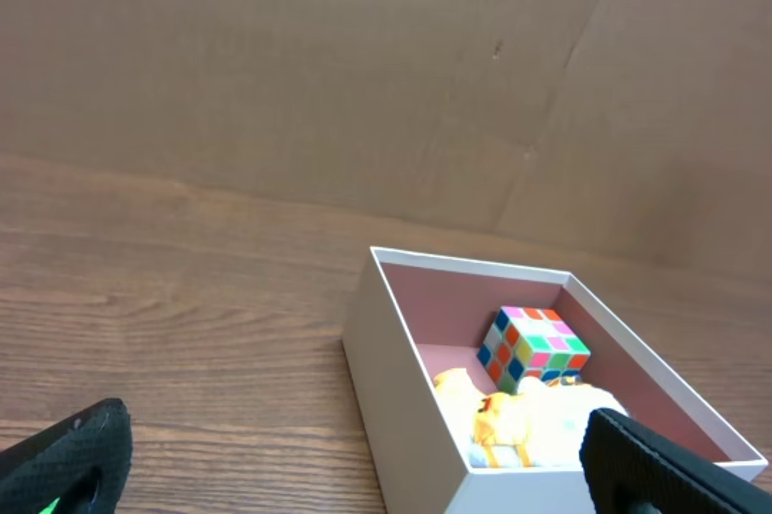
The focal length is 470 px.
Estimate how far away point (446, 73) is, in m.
0.554
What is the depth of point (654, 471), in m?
0.073
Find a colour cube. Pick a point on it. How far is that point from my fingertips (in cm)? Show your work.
Where the fingertips would meet: at (354, 422), depth ≈ 9.5 cm
Colour cube: at (533, 347), depth ≈ 35.5 cm
Ahead = object depth - fingertip depth = 35.5 - 9.5 = 26.0 cm
Right of the fingertips ≈ 13.5 cm
Down from the fingertips ≈ 3.5 cm
Straight-line distance = √(ahead² + right² + down²) = √(26.0² + 13.5² + 3.5²) = 29.5 cm
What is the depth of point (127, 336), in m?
0.333
